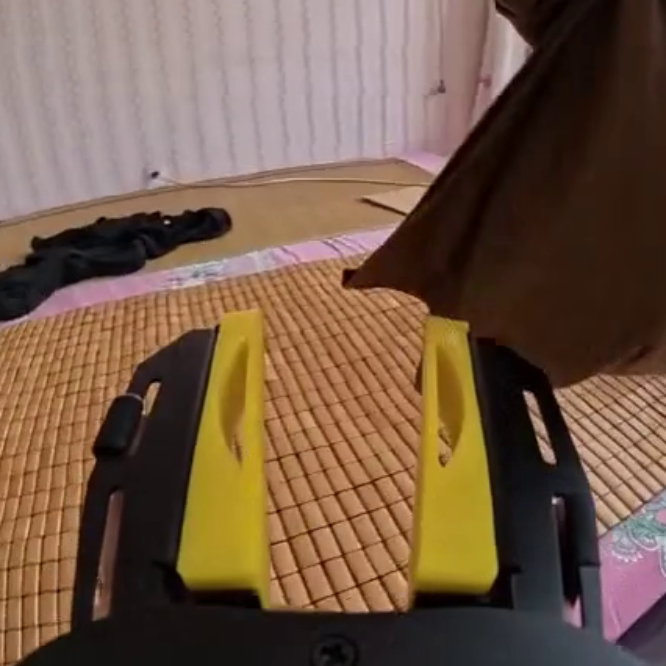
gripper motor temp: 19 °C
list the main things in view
gripper, tiled mat, brown fabric, black garment, cable, curtain-like patterned wall
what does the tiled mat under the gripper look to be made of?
It looks like bamboo or wood pieces.
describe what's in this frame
A gripper with yellow fingers is over a tan tiled mat, with brown fabric hanging at the right and a black garment lying further back.
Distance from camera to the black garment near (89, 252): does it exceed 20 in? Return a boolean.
True
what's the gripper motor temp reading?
The gripper motor temp is 19 °C.
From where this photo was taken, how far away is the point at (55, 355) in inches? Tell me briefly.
Depth: 29.1 in.
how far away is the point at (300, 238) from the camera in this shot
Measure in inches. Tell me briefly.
The depth is 47.6 in.
